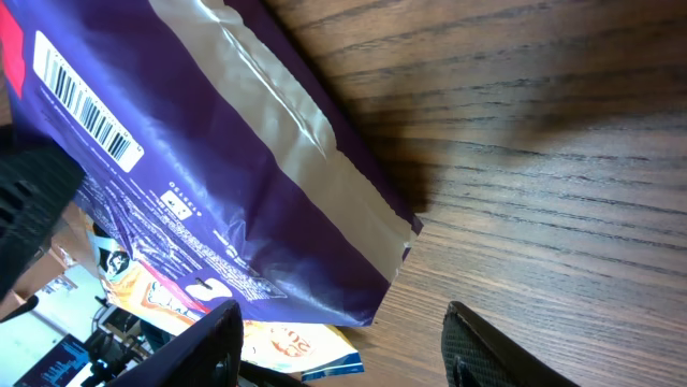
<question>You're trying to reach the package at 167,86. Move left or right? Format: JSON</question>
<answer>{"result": "left"}</answer>
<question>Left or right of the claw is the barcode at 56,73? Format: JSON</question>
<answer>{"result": "left"}</answer>
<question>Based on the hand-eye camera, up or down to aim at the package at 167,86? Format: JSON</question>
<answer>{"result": "up"}</answer>
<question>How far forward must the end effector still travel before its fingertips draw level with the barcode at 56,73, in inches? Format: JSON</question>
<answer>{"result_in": 0.9}</answer>
